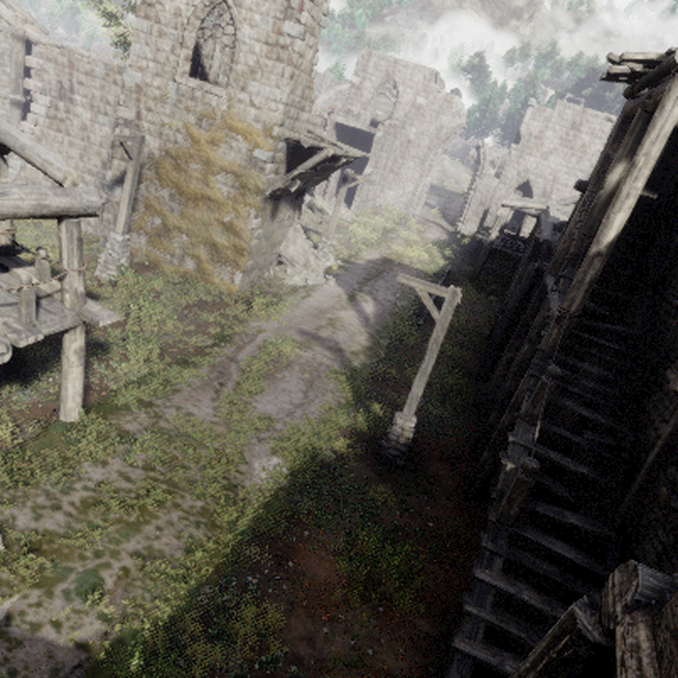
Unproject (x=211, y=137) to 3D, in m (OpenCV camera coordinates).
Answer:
(-4.55, -7.30, 19.22)

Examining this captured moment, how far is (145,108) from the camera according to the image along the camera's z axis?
63.9ft

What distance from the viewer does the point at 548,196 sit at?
38.8m

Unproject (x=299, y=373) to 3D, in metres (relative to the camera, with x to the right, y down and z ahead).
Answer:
(-1.18, 1.00, 16.67)

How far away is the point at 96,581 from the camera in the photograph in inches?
344

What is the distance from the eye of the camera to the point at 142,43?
1877cm

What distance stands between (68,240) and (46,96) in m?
14.9

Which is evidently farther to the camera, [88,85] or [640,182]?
[88,85]

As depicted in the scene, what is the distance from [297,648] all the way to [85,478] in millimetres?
5060

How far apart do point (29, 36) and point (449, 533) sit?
28.2 meters

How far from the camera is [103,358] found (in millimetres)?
15094

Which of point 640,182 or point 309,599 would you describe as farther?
point 640,182

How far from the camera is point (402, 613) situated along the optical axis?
990 centimetres

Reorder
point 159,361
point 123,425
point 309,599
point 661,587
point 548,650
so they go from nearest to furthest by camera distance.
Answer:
point 661,587 < point 548,650 < point 309,599 < point 123,425 < point 159,361

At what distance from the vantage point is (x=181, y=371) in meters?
15.0

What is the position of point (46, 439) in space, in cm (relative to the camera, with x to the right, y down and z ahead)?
(-593, 200, 1136)

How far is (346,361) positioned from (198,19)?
42.1ft

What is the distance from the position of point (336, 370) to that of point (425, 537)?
269 inches

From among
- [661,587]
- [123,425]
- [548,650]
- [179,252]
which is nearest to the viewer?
[661,587]

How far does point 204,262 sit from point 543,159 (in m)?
28.5

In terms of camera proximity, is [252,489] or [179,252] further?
[179,252]

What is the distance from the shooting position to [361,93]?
132ft

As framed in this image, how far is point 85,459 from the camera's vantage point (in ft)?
36.0
